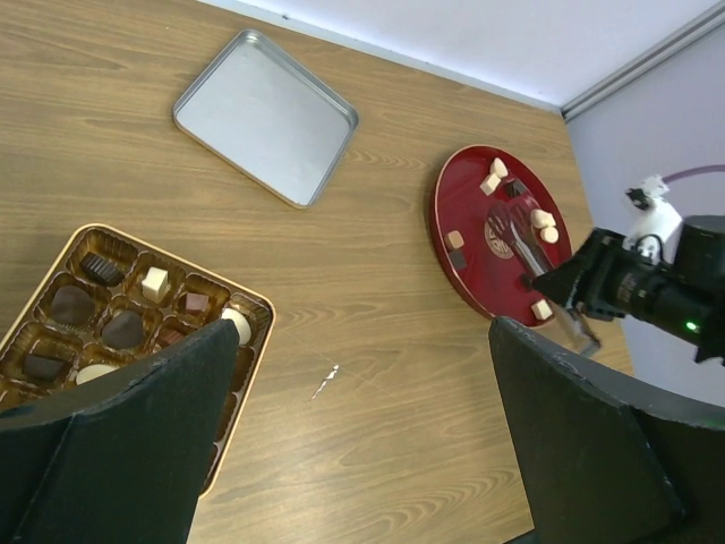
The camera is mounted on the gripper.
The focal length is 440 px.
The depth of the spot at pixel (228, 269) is 46.9 centimetres.
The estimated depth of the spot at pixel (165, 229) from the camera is 44.7 centimetres.
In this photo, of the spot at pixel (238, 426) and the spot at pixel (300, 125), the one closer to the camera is the spot at pixel (238, 426).
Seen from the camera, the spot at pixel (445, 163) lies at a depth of 65.3 centimetres.
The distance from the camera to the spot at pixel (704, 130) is 76.8 centimetres.
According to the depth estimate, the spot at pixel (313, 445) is 46.4 centimetres from the camera.
